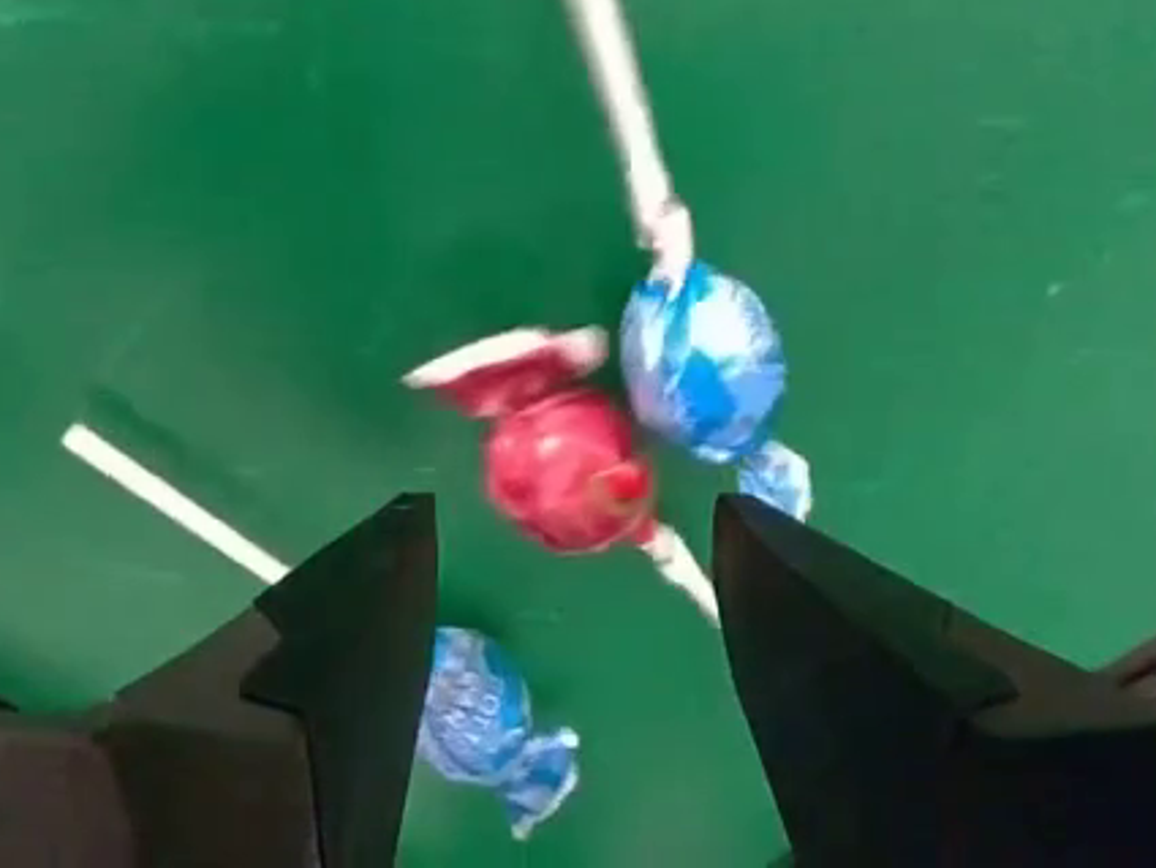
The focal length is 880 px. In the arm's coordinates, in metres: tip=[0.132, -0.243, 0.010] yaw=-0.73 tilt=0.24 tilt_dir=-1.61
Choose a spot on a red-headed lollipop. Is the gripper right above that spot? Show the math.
Red-headed lollipop: pixel (567, 466)
Where the gripper would land: (576, 508)
Offset right in the picture ≈ -0.001 m
Offset up in the picture ≈ 0.006 m
Picture right, in the arm's axes = (cos(yaw), sin(yaw)) = (cos(-0.73), sin(-0.73)) = (0.745, -0.667)
Picture up, in the arm's axes = (-sin(yaw), cos(yaw)) = (0.667, 0.745)
Move = offset right * picture right + offset up * picture up = -0.001 * (0.745, -0.667) + 0.006 * (0.667, 0.745) = (0.003, 0.005) m
New position = tip + move = (0.132, -0.243) + (0.003, 0.005) = (0.135, -0.238) m
Length of the move = sqrt(0.003^2 + 0.005^2) = 0.006 m
Lined up (within 0.02 m)? 0.006 < 0.02, so yes
